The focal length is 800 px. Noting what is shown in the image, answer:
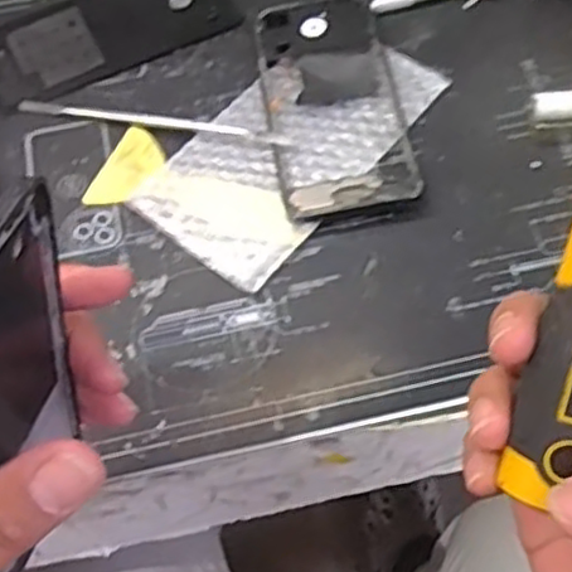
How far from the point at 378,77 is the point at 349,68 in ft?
0.06

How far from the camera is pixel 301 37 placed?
0.49 m

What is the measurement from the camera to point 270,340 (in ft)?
1.32

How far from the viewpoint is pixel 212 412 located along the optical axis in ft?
1.28

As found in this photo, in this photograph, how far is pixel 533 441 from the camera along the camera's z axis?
0.776ft

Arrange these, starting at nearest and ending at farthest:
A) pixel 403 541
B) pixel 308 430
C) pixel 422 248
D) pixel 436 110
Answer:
pixel 308 430, pixel 422 248, pixel 436 110, pixel 403 541

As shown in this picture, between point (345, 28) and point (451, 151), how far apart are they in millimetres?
102

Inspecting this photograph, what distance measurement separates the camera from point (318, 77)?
1.551ft

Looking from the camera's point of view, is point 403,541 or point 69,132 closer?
point 69,132

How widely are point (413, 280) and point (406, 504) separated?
71.1 centimetres

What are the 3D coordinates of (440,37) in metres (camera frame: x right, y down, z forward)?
(0.095, -0.153, 0.496)

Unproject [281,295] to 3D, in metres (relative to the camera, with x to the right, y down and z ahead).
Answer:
(-0.002, 0.005, 0.415)

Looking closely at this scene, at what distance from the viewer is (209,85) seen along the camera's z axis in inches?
19.28

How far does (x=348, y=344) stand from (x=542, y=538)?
6.25 inches

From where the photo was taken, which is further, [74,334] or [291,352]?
[291,352]

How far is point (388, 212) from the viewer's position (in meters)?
0.43

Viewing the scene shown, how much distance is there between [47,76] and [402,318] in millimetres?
268

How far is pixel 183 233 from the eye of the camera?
0.43 m

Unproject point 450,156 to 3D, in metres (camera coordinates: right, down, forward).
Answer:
(0.093, -0.073, 0.452)

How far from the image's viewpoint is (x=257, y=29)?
0.49 m

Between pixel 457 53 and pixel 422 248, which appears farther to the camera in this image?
pixel 457 53

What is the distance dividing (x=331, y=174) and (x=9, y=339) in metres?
0.22

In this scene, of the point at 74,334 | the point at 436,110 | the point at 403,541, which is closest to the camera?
the point at 74,334
